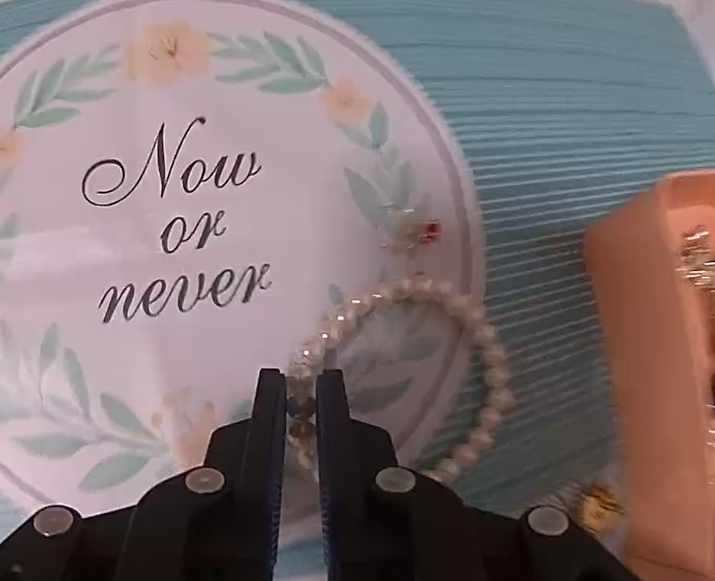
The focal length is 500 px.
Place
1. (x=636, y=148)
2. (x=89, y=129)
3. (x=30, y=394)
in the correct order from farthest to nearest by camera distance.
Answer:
1. (x=636, y=148)
2. (x=89, y=129)
3. (x=30, y=394)

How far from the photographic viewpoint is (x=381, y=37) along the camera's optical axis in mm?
183

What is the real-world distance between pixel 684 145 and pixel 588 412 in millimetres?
162

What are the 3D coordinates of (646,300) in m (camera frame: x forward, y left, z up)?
(0.154, -0.102, -0.005)

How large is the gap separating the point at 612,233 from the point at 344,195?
0.100m

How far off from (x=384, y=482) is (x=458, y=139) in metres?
0.137

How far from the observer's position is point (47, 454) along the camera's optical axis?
0.123 m

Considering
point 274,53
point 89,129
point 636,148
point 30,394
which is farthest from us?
point 636,148

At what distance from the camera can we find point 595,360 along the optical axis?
0.579 ft

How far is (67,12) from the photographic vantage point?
0.497 ft

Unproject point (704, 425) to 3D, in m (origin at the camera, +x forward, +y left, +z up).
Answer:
(0.130, -0.115, -0.046)

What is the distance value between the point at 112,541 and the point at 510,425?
13.2 centimetres

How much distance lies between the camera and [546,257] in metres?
0.180

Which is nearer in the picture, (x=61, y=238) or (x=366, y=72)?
(x=61, y=238)

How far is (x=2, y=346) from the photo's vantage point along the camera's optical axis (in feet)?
0.411

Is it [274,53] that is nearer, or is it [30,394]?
[30,394]

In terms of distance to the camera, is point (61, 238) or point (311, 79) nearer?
point (61, 238)

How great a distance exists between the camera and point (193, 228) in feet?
0.488

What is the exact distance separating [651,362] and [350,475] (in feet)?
0.409

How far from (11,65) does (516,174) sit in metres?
0.203

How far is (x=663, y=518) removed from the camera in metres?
0.147

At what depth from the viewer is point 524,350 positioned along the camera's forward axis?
16.9 cm

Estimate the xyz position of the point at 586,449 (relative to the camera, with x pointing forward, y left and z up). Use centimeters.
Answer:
(16.8, -8.8, -6.1)
